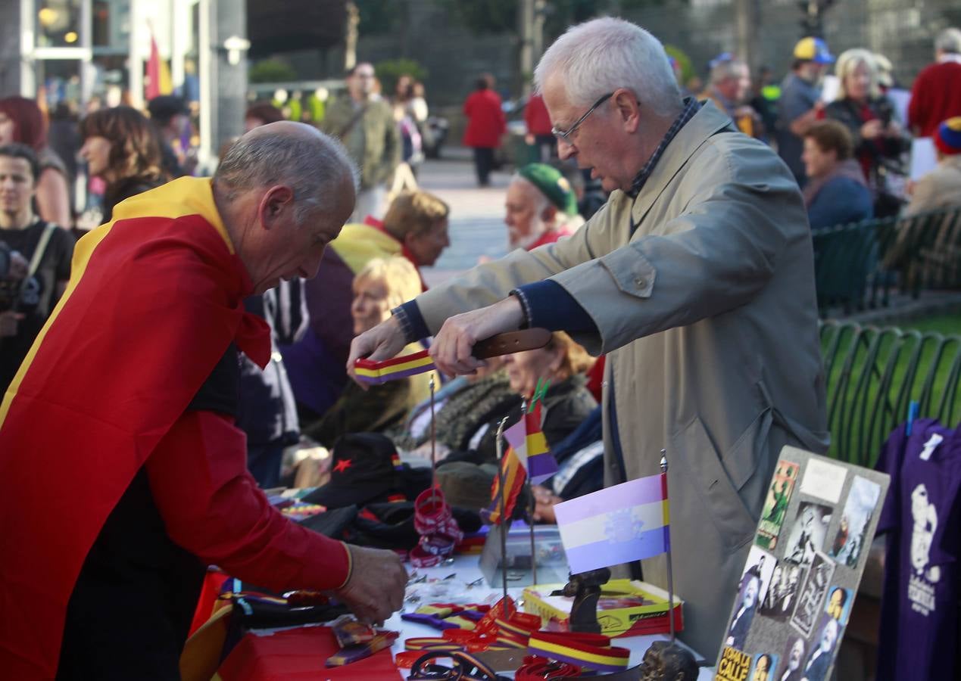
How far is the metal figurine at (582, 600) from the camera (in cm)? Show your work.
Opposite edges: (598, 569), (598, 634)
Actual size ≈ 12.8 cm
Size in pixels = 634 - 569 = 65 px
Focal length ≈ 1260 px
Distance from the camera = focal length * actual size / size in pixels = 1260 * 12.8 / 65 = 248.1 cm
